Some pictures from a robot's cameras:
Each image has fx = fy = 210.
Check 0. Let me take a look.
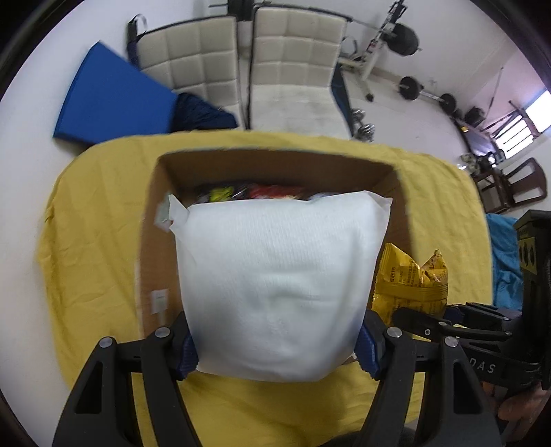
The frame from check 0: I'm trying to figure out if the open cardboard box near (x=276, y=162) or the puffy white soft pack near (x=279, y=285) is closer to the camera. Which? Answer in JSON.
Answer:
{"result": "puffy white soft pack"}
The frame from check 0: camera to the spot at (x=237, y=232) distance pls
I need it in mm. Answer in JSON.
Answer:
{"result_mm": 81}
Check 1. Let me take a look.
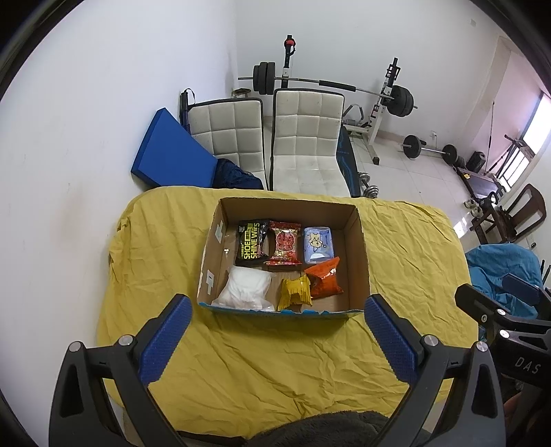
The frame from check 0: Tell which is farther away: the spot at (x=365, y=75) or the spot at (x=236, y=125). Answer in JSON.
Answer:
{"result": "spot at (x=365, y=75)"}
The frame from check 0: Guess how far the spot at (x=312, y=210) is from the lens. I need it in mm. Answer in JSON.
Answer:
{"result_mm": 84}
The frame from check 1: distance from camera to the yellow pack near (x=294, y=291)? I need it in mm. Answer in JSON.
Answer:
{"result_mm": 412}
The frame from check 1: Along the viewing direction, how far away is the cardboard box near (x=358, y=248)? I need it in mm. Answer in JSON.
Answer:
{"result_mm": 437}
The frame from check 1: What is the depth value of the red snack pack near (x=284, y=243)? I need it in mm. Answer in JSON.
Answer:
{"result_mm": 490}
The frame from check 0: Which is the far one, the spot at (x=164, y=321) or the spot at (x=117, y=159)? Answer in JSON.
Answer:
{"result": "spot at (x=117, y=159)"}
